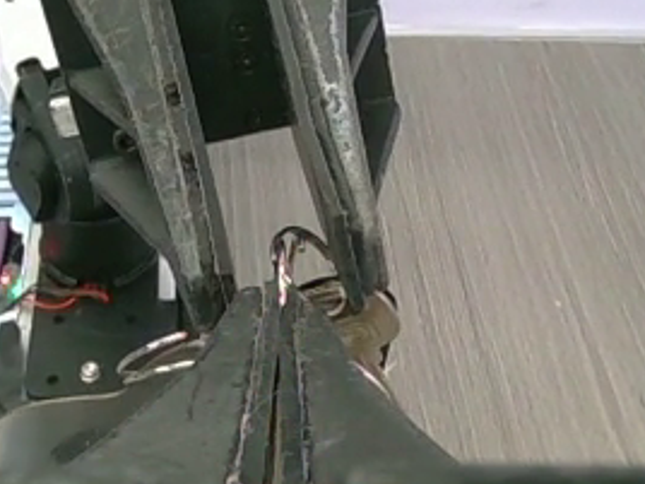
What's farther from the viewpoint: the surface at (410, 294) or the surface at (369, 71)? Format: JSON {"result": "surface at (410, 294)"}
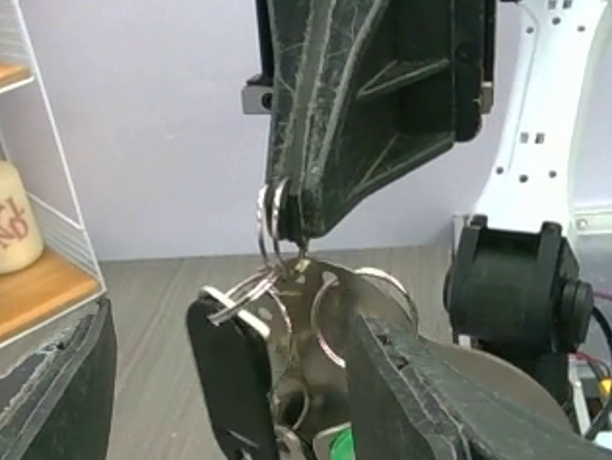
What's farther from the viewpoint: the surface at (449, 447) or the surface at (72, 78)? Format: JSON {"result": "surface at (72, 78)"}
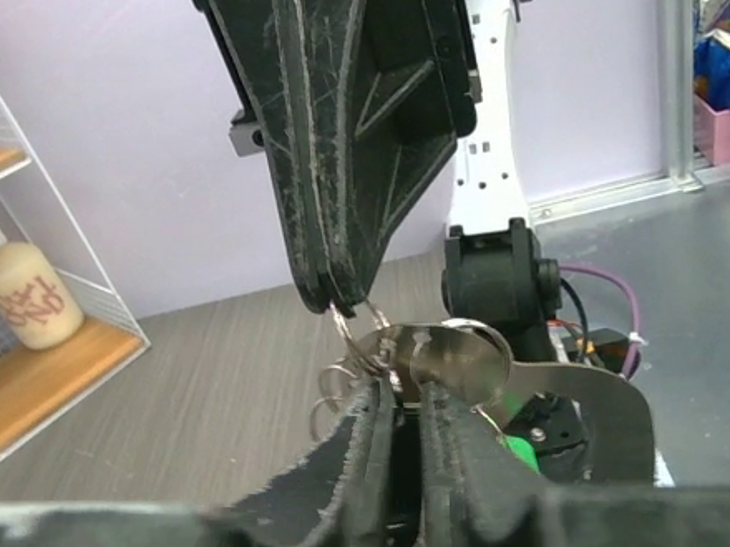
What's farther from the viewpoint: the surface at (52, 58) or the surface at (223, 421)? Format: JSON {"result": "surface at (52, 58)"}
